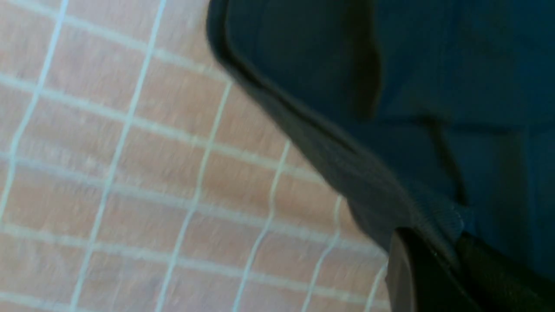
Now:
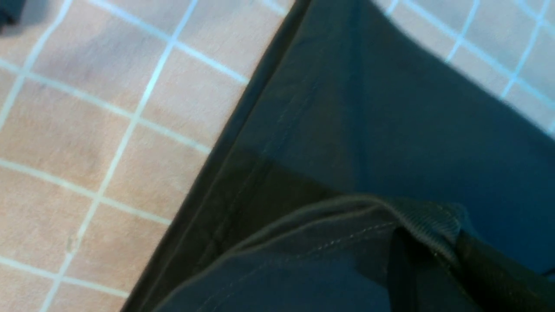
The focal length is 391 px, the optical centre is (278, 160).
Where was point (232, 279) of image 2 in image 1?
out of view
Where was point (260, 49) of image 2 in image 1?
out of view
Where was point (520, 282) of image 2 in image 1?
on the gripper
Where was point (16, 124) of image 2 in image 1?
out of view
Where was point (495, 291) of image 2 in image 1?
on the gripper
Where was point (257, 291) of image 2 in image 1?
out of view
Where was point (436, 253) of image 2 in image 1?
on the gripper
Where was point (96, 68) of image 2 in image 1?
out of view
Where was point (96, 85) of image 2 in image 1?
out of view
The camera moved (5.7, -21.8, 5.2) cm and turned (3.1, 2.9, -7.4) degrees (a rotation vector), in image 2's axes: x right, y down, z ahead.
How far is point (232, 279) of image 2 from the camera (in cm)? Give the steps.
In image 1: out of view, so can't triangulate
Estimated depth ~ 21.0 cm
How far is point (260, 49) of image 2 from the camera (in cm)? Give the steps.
In image 1: out of view, so can't triangulate
Estimated depth ~ 20.2 cm
